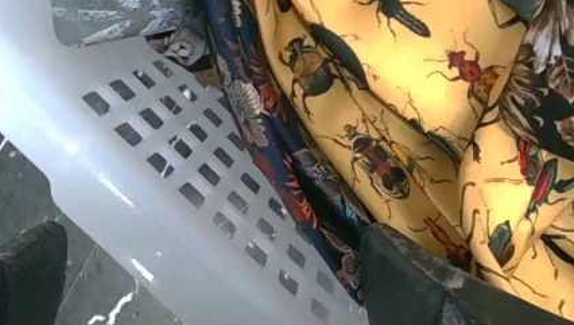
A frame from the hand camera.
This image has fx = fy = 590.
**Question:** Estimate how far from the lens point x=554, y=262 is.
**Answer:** ~14.2 cm.

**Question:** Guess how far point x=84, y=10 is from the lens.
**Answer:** ~12.5 cm.

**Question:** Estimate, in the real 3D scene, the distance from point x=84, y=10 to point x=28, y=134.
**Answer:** ~3.0 cm.

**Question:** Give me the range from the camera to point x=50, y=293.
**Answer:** ~13.2 cm.

